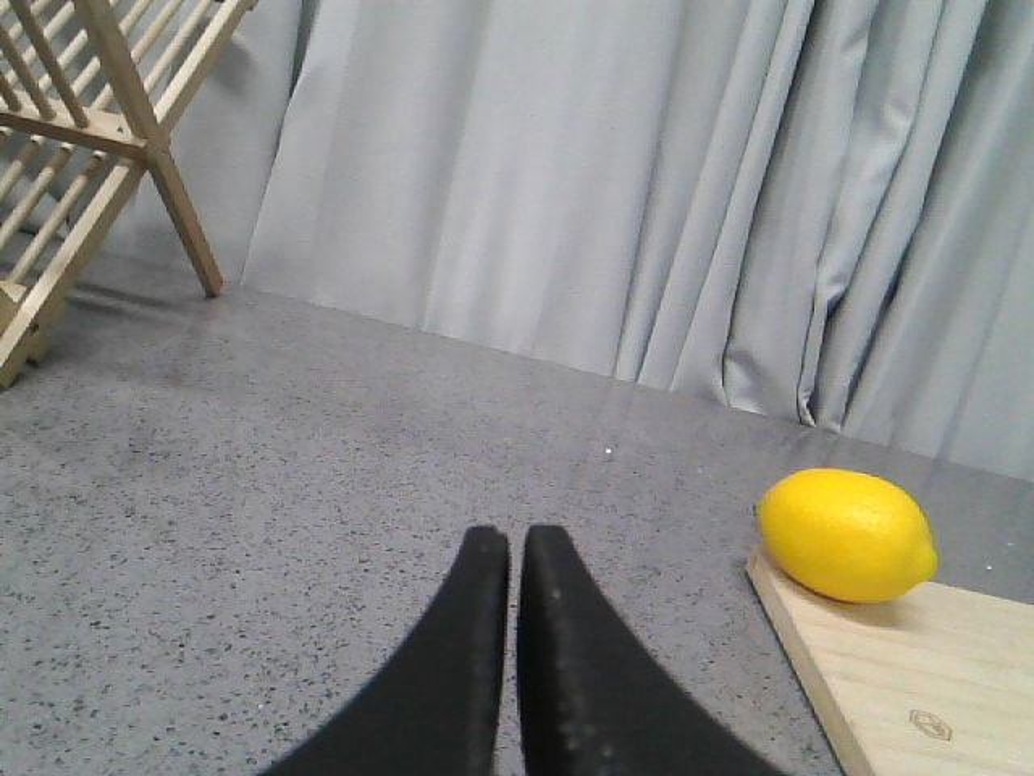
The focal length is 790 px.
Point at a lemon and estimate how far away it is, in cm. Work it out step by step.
Pixel: (845, 532)
Endpoints: (847, 471), (847, 600)
Span in pixels = 600 - 471 = 129 px
Real span ≈ 6.5 cm
Distance = focal length * real span / span in pixels = 790 * 6.5 / 129 = 39.8 cm
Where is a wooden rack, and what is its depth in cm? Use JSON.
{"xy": [67, 92], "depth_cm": 52.0}
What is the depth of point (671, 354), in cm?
80.0
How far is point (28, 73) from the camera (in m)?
0.510
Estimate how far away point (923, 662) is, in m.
0.388
